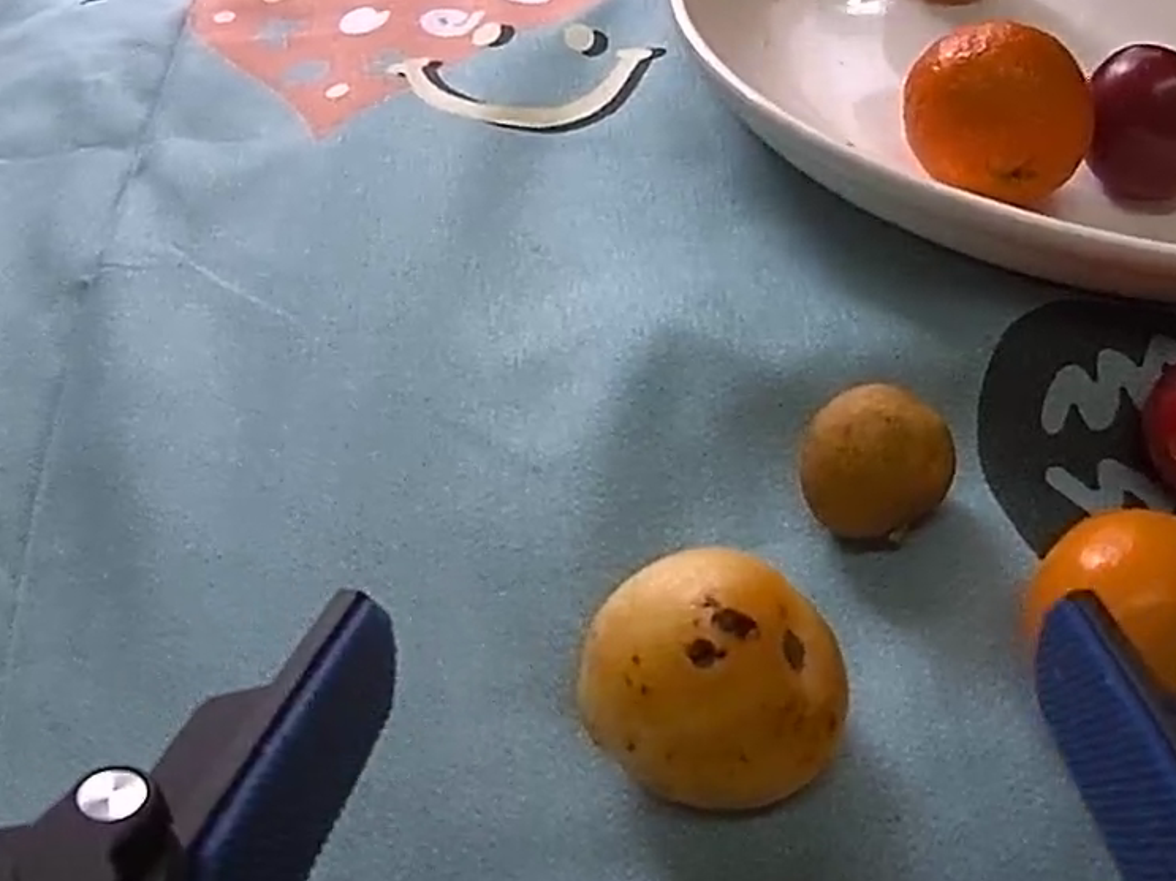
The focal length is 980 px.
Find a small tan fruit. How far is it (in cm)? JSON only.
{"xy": [874, 464], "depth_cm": 16.3}
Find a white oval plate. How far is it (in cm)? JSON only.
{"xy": [823, 78], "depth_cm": 27.7}
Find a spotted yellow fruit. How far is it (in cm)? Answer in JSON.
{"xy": [713, 679], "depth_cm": 12.2}
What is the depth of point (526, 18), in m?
0.302
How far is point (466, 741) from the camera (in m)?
0.142
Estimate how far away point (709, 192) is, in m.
0.243
